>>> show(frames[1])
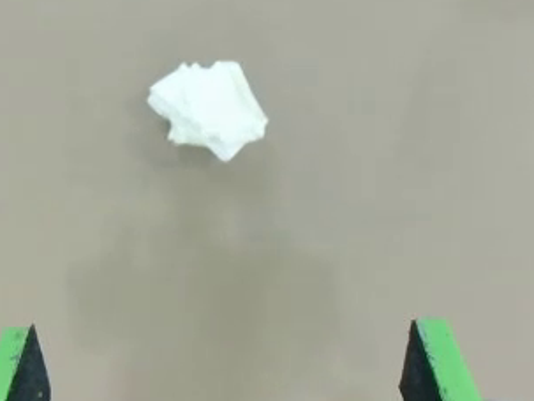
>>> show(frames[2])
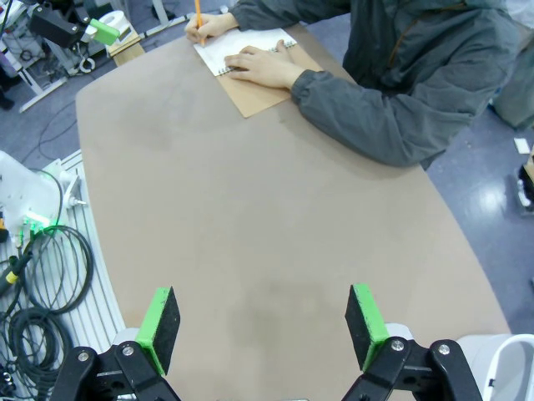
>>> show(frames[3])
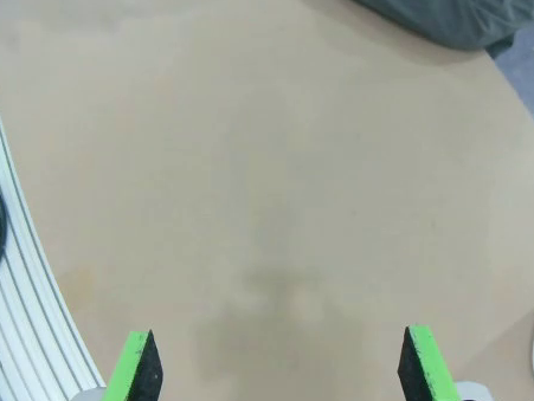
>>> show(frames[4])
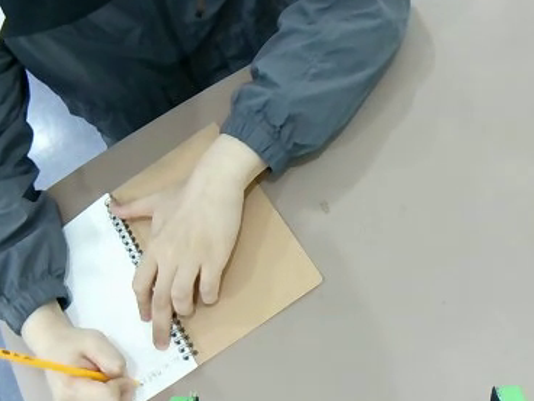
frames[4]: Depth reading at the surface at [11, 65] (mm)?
515 mm.
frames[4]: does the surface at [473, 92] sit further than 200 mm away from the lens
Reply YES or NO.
YES.
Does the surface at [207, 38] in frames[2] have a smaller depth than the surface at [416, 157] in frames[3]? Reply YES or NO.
NO.
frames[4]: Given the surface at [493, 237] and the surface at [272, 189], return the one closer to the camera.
The surface at [493, 237].
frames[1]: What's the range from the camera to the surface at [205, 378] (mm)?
406 mm.
